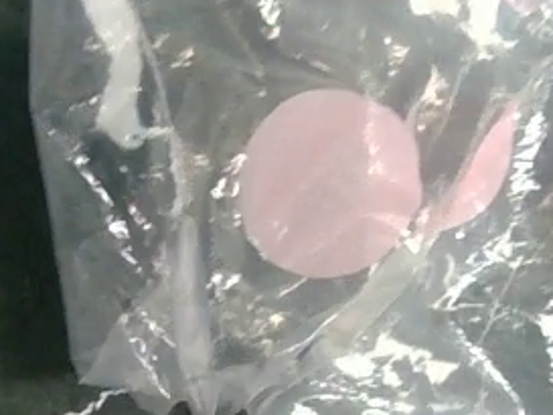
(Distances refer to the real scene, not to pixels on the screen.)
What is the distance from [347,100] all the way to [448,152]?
2.1cm

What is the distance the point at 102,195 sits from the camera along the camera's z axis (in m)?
0.144

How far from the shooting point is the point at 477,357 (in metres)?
0.173

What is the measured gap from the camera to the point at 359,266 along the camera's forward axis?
0.159m

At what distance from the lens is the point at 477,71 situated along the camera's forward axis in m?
0.150

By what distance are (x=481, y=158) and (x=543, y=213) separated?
0.060 ft

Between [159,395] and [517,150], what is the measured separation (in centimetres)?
7.8

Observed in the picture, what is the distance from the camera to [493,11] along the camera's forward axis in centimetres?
14.7

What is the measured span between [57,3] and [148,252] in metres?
0.043

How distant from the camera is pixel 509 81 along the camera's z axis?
0.500ft

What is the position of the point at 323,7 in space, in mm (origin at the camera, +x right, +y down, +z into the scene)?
(7, -31, 141)

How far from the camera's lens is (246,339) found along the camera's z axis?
16.0 centimetres

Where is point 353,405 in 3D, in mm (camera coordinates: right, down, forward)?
(15, 39, 170)

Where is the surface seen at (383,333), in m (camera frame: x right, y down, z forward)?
(0.020, 0.024, 0.166)

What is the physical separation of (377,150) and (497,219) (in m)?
0.028

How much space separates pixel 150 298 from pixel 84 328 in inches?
0.52

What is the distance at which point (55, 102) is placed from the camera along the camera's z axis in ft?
0.450

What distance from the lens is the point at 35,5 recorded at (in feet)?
0.431
